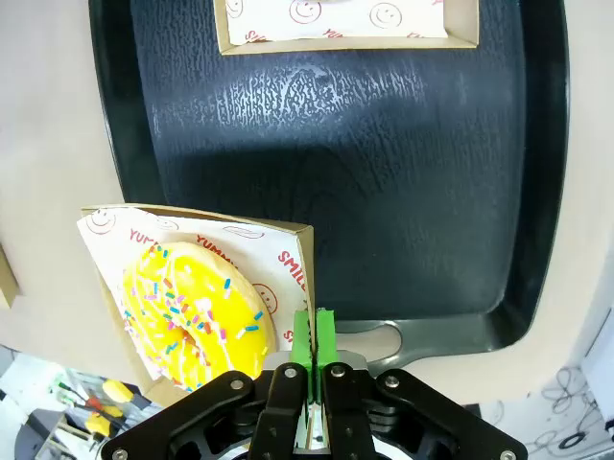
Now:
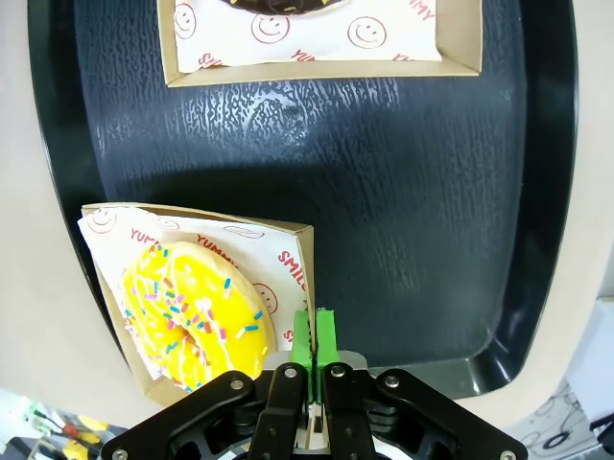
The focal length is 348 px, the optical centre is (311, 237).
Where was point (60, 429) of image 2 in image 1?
[84, 402]
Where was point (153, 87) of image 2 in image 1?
[204, 59]
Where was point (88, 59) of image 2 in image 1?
[144, 35]
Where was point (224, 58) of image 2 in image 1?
[267, 35]
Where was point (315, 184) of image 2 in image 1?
[342, 143]
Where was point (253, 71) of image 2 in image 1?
[292, 44]
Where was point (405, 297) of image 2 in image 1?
[421, 250]
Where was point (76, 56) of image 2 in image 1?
[132, 32]
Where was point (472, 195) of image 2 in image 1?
[480, 156]
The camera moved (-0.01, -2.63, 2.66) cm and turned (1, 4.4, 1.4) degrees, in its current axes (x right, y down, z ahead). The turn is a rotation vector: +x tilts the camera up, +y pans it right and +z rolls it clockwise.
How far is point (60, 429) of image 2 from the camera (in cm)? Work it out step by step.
In image 1: (84, 402)
Lens distortion: too large to triangulate
Depth ≈ 57.2 cm
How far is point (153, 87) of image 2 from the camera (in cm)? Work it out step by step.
In image 1: (204, 59)
Lens distortion: too large to triangulate
Depth ≈ 16.0 cm
